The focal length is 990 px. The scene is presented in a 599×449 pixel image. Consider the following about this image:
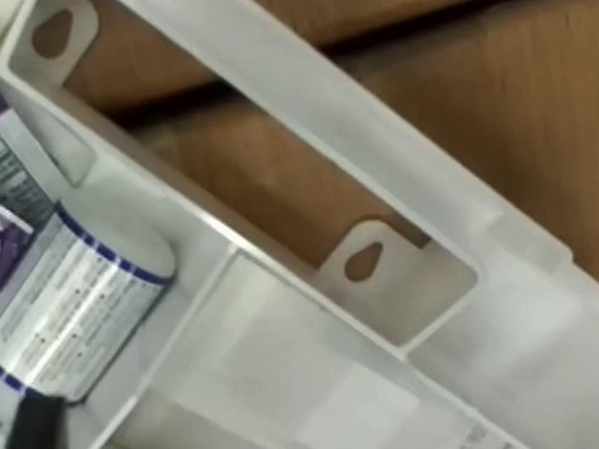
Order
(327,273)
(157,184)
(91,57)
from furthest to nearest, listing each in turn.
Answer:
(327,273) → (91,57) → (157,184)

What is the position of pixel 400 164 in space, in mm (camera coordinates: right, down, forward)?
(21, -12, 216)

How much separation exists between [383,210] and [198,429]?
7.3 centimetres

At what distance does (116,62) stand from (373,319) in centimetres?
8.7

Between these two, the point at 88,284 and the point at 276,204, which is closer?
the point at 88,284

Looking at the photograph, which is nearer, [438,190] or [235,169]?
[438,190]

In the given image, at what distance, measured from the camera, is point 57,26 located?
23.4cm

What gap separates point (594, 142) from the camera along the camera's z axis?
0.872ft

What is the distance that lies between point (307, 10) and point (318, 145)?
47 millimetres

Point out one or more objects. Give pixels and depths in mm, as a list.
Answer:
- pale packet (334, 421): 248 mm

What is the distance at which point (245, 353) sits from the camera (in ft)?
0.775

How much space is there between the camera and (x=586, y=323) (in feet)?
0.826

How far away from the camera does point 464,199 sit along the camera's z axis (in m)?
0.221

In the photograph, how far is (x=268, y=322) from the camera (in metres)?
0.235

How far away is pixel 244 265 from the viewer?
0.230 m

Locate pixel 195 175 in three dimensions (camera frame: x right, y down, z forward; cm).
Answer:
(-2.6, -1.2, 25.0)

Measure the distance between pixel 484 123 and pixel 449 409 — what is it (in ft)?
0.236

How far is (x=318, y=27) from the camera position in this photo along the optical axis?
9.69 inches
